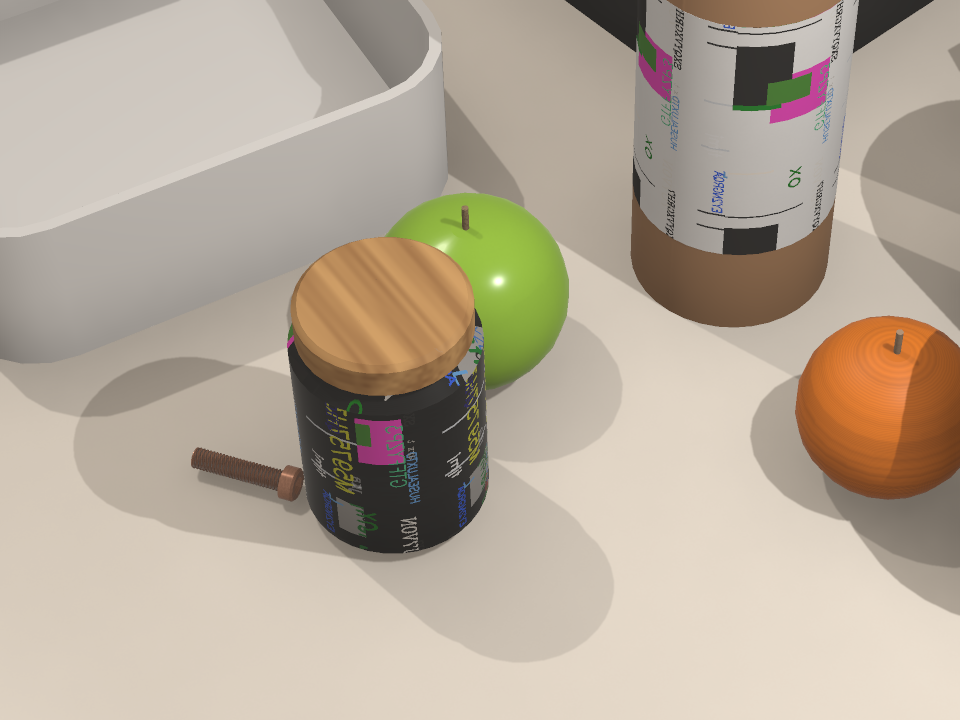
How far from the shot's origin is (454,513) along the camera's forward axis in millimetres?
858

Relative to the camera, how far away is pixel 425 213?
88.9 cm

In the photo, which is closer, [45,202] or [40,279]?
[40,279]

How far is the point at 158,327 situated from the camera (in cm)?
94.2

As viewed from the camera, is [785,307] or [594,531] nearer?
[594,531]

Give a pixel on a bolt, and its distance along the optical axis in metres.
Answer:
(251, 472), 0.884 metres

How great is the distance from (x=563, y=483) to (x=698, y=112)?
141 mm

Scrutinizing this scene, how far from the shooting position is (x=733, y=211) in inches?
34.94

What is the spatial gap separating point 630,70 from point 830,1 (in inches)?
8.34

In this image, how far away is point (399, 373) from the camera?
31.28 inches

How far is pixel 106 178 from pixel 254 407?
13.5 centimetres

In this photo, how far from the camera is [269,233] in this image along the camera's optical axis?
93.9cm

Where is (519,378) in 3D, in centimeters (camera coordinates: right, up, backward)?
(1.5, -0.7, -92.1)

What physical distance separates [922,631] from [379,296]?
218 millimetres

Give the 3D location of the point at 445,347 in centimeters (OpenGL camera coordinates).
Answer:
(-1.1, 0.4, -79.9)

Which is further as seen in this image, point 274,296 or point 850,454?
point 274,296

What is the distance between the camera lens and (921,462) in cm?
84.3

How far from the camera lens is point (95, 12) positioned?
105.6 centimetres
